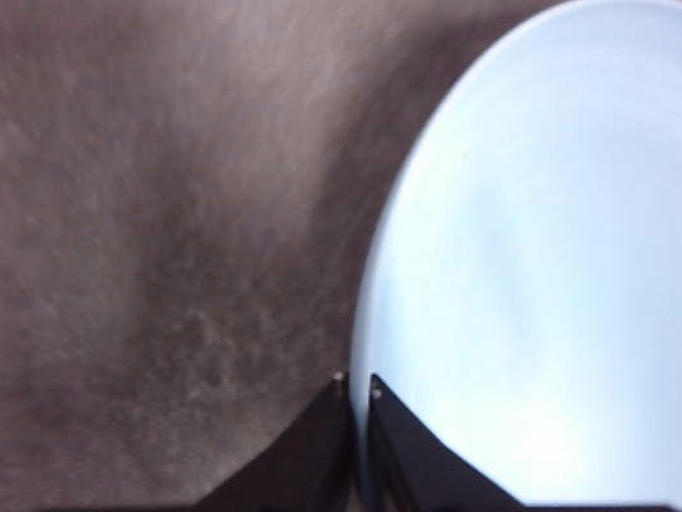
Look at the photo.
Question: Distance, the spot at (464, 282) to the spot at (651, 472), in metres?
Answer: 0.086 metres

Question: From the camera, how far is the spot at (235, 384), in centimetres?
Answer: 15.0 centimetres

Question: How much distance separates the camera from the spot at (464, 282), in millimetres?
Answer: 156 millimetres

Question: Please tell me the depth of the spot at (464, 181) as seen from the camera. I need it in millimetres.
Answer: 157 millimetres

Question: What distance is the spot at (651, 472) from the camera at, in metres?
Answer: 0.173 metres

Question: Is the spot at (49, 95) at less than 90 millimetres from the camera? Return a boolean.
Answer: false

